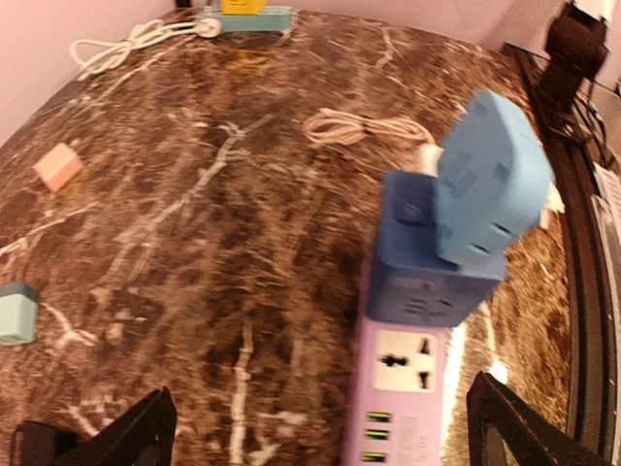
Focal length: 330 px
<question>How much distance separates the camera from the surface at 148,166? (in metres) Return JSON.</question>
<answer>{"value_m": 0.29}</answer>
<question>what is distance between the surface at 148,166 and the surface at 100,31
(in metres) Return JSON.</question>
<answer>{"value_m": 0.44}</answer>
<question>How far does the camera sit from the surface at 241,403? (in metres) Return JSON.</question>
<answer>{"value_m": 0.18}</answer>
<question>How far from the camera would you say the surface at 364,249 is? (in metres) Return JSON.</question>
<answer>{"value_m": 0.24}</answer>
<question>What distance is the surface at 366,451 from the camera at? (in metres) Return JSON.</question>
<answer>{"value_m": 0.14}</answer>
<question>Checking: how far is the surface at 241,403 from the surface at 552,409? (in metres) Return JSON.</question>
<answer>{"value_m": 0.22}</answer>
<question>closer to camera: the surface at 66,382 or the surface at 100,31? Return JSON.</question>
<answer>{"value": "surface at 66,382"}</answer>
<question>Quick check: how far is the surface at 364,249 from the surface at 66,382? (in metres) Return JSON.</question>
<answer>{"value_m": 0.24}</answer>
